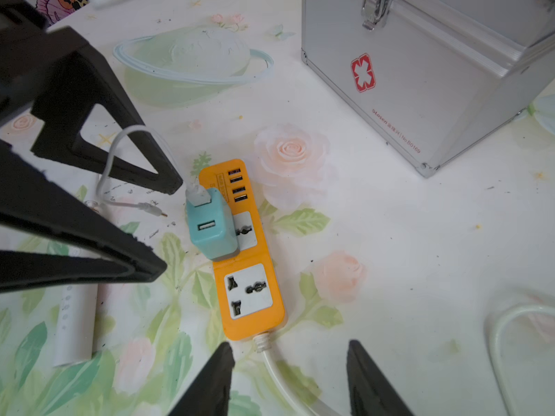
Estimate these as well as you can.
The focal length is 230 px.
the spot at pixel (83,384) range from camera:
19 centimetres.
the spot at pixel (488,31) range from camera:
15 centimetres.
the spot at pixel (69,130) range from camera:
15 centimetres.
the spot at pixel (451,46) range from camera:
18 centimetres.
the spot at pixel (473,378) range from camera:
17 centimetres.
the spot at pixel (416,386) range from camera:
17 centimetres.
